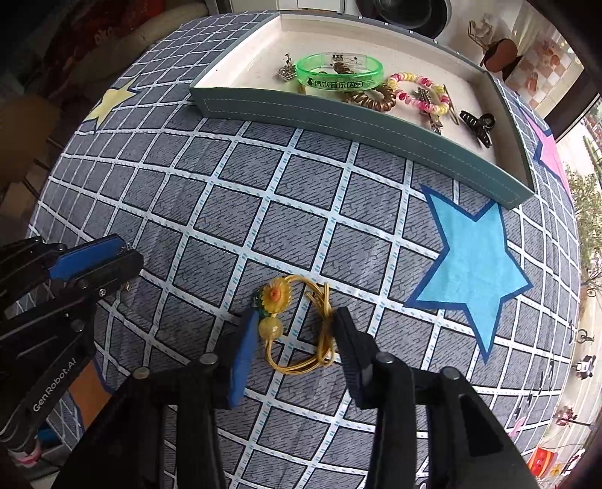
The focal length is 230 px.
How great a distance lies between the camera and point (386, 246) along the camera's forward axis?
0.135m

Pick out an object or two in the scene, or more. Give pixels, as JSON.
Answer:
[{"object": "yellow flower hair tie", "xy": [274, 297]}]

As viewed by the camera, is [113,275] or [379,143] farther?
[379,143]

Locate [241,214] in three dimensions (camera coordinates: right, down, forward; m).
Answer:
(-0.034, -0.027, 0.144)

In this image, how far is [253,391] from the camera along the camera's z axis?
11.9 cm

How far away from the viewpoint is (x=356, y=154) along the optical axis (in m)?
0.150

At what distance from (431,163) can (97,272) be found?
22.6cm

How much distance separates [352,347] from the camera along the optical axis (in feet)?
0.271

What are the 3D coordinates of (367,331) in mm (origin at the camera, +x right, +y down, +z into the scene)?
(42, 43, 125)

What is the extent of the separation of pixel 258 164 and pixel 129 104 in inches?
9.01

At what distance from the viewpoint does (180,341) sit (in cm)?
12.7

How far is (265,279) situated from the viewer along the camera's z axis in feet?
0.439

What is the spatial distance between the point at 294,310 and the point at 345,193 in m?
0.080

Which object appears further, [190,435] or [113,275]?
[113,275]

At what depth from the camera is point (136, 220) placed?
148 millimetres

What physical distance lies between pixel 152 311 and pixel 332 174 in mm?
153

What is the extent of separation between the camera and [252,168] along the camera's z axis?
0.151m

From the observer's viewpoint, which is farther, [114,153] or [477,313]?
[114,153]
